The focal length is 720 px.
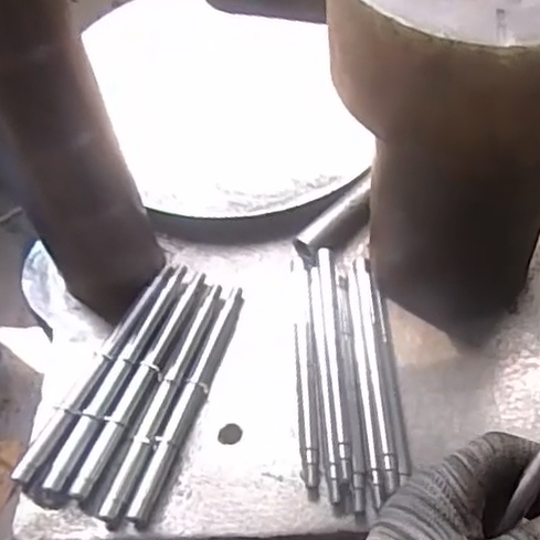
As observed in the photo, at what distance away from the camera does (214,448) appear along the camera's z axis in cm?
43.7

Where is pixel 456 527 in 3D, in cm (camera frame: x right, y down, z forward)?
(8.0, 11.1, 29.3)

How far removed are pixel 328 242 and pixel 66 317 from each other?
0.584 ft

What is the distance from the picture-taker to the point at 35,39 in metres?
0.374

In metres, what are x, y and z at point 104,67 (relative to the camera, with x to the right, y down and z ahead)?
(-0.120, -0.152, 0.622)

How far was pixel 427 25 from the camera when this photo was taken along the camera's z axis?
307mm

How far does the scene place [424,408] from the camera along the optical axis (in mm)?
433

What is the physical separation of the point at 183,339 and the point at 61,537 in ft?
0.441

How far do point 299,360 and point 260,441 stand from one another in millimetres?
57

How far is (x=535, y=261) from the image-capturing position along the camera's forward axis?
0.495 metres

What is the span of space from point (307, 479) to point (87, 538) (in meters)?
0.124

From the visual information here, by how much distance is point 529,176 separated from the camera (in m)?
0.375

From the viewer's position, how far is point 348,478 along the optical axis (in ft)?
1.315

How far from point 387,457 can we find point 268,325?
0.123m

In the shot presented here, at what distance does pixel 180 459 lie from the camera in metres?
0.434

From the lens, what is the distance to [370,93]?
0.352m

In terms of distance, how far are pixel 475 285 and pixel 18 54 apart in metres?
0.262

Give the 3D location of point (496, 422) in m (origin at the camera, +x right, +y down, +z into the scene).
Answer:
(0.140, 0.094, 0.424)

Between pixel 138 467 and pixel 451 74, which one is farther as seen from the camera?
pixel 138 467
